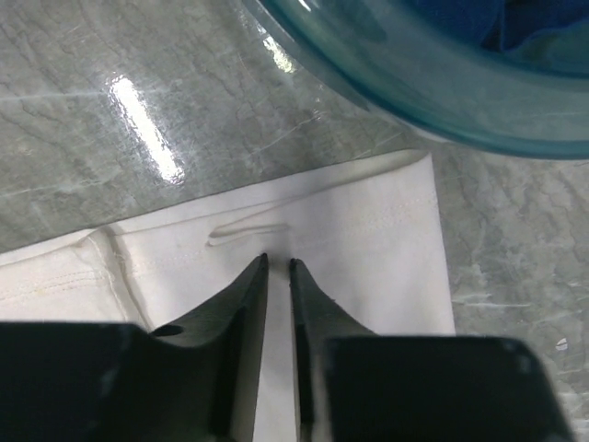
Prompt: Tell me how far into the scene the surface at <259, 204> sits, measured from the camera.
a) 318 millimetres
b) 152 millimetres
c) 461 millimetres
d) 220 millimetres
Response: b) 152 millimetres

Prompt: Distance of the surface at <52, 138> from the lens?
a) 140 millimetres
b) 217 millimetres
Response: a) 140 millimetres

Prompt: How far does the surface at <458, 225> lie from the point of view of this shot?
a) 88 millimetres
b) 161 millimetres
c) 48 millimetres
Response: b) 161 millimetres

Prompt: What depth would a depth sensor at the camera report for the surface at <457, 210>?
a) 333 millimetres
b) 700 millimetres
c) 1470 millimetres
d) 158 millimetres
Response: d) 158 millimetres

Prompt: I need the actual distance from the surface at <346, 112> to the surface at <496, 163>, not the on-screen one.
a) 69 millimetres
b) 21 millimetres
c) 11 millimetres
d) 38 millimetres
Response: a) 69 millimetres

Prompt: The surface at <340, 251> is how far from the camera?
a) 35 millimetres
b) 75 millimetres
c) 160 millimetres
Response: c) 160 millimetres

Prompt: How far is the surface at <496, 163> from where the picture was taken?
a) 153 millimetres
b) 293 millimetres
Response: a) 153 millimetres

Prompt: Does the surface at <346, 112> fall at a range of less than 210 millimetres from the camera?
a) Yes
b) No
Response: a) Yes

